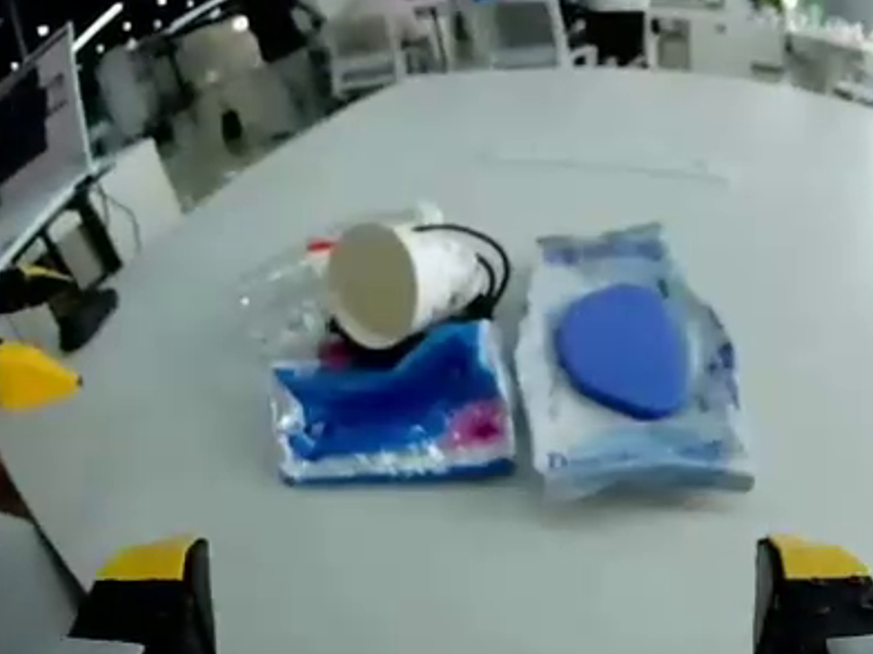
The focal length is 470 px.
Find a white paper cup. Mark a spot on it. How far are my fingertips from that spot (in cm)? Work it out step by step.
Where the fingertips would meet: pixel (518, 534), depth ≈ 12.8 cm
White paper cup: pixel (397, 281), depth ≈ 24.7 cm
Forward = object depth − fingertip depth = 24.7 − 12.8 = 11.9 cm
Right of the fingertips ≈ -5.4 cm
Down from the fingertips ≈ -8.8 cm
Distance = √(forward² + right² + down²) = √(11.9² + (-5.4)² + (-8.8)²) = 15.8 cm
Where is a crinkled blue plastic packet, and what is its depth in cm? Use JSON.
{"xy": [591, 448], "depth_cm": 21.7}
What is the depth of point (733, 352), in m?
0.249
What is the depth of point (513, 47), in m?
2.061
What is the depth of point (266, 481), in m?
0.242
